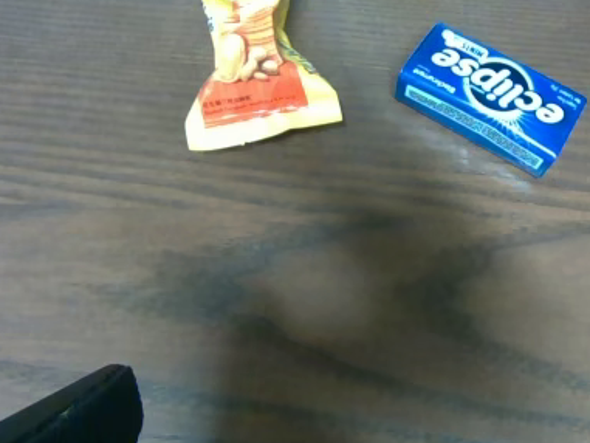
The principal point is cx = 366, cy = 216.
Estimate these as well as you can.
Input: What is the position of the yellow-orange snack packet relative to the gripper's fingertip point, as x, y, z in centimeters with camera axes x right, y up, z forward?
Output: (-4.2, 8.4, 11.5)
